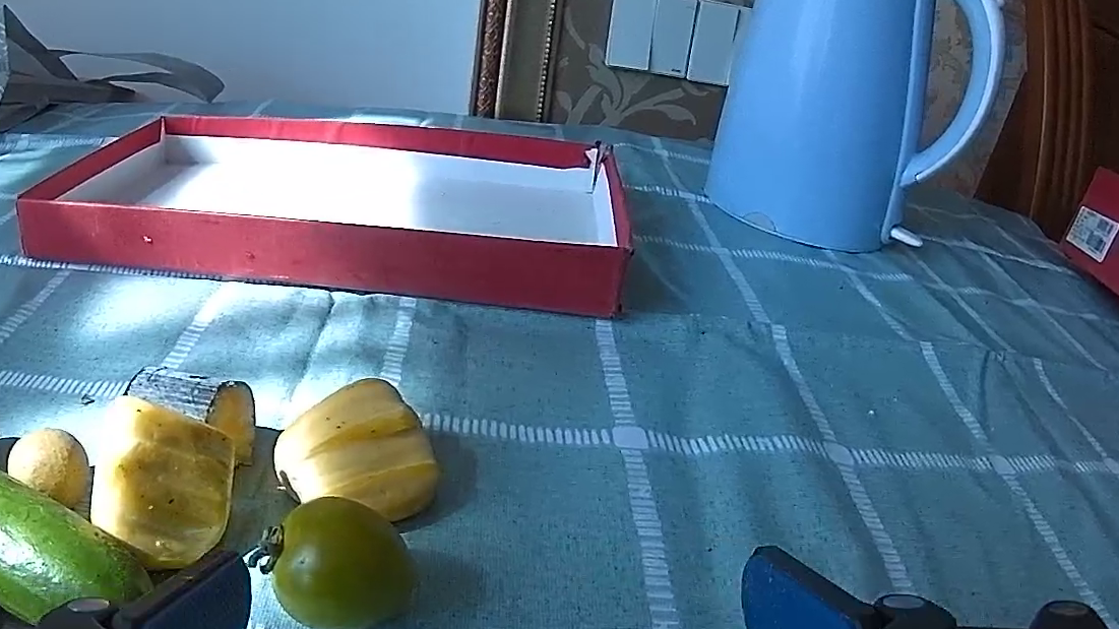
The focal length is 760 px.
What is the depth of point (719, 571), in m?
0.221
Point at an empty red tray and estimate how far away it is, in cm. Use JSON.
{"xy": [344, 247], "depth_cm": 33.6}
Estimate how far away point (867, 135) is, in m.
0.461
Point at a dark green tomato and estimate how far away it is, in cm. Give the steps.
Pixel: (344, 562)
Opposite edges: (297, 506), (376, 626)
Apparent size = √((376 − 297)² + (626 − 506)²) = 144 px
Actual size ≈ 3.6 cm
Distance from the camera = focal length × actual size ÷ apparent size = 760 × 3.6 ÷ 144 = 19.0 cm
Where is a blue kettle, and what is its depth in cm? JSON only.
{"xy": [841, 93], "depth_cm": 45.4}
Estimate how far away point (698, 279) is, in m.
0.412
